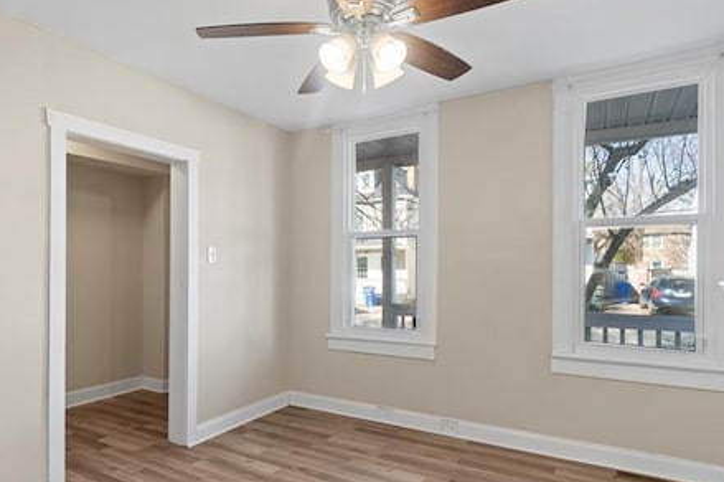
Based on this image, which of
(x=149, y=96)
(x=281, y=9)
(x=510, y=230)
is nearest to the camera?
(x=281, y=9)

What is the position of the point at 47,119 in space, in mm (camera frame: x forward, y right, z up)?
(2414, -1744, 670)

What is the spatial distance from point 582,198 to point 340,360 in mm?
2320

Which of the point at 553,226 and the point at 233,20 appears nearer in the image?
the point at 233,20

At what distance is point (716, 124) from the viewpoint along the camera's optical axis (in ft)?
10.3

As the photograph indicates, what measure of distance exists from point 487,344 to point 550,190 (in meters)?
1.20

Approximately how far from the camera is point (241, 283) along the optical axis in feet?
12.8

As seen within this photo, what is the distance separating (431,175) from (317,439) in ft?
7.58

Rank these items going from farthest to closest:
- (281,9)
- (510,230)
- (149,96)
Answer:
(510,230) > (149,96) > (281,9)

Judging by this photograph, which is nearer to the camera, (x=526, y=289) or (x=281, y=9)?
(x=281, y=9)

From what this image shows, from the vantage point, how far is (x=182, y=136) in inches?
131

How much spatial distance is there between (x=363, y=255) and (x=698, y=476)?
274 centimetres

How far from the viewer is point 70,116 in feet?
8.32

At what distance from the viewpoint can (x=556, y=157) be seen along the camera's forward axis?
352 centimetres

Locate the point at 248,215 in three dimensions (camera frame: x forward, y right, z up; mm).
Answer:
(4015, -1018, 218)

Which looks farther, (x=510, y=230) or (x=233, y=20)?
(x=510, y=230)

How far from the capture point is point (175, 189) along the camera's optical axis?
11.2ft

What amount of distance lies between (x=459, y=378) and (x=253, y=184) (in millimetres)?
2397

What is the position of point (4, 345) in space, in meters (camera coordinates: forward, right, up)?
(2.14, -1.85, -0.54)

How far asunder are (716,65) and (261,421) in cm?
401

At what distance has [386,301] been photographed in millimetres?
4153

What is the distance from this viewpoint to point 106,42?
2.63 m

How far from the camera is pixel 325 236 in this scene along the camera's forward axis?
4367mm
